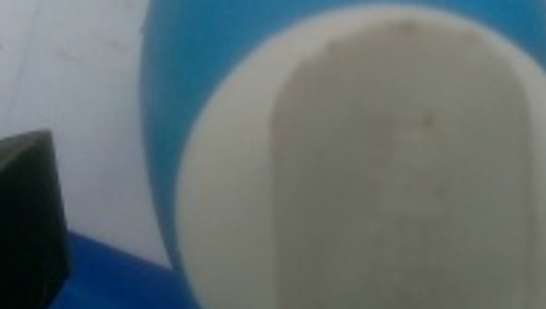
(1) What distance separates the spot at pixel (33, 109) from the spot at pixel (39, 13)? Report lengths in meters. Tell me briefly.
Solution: approx 0.036 metres
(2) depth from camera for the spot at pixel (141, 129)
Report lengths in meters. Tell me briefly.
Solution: The depth is 0.239 metres.
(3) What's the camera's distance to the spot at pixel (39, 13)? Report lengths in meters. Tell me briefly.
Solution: It's roughly 0.232 metres from the lens.
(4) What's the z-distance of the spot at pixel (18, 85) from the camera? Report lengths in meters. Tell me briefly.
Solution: That's 0.238 metres.
